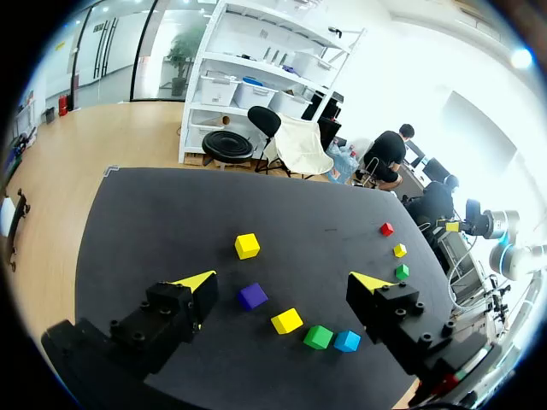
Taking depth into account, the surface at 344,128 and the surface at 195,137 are 6.5 ft apart.
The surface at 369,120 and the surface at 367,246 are 8.4 ft apart.
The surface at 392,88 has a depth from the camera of 6.1 ft.
